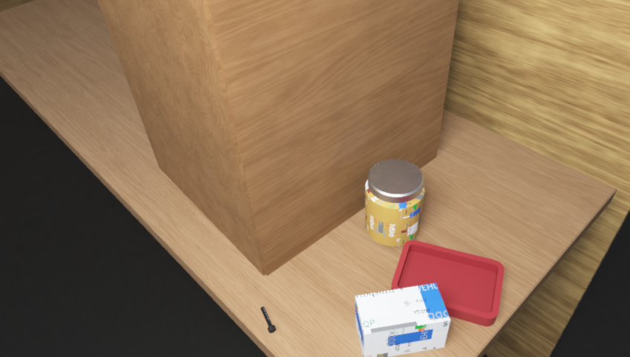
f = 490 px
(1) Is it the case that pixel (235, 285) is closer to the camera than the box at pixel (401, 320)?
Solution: No.
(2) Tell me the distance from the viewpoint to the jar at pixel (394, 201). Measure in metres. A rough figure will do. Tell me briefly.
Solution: The jar at pixel (394, 201) lies at roughly 0.60 m from the camera.
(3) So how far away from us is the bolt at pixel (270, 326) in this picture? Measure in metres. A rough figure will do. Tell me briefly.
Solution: The bolt at pixel (270, 326) is at a depth of 0.57 m.
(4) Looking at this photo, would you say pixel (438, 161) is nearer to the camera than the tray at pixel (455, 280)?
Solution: No.
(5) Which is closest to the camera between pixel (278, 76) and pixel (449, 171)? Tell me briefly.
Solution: Measured from the camera, the closer of pixel (278, 76) and pixel (449, 171) is pixel (278, 76).
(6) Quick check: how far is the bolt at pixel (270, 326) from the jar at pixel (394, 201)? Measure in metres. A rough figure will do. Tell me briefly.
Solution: Going straight from the bolt at pixel (270, 326) to the jar at pixel (394, 201) covers 0.21 m.
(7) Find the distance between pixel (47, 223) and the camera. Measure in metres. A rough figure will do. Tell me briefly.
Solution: Relative to the camera, pixel (47, 223) sits at a depth of 2.01 m.
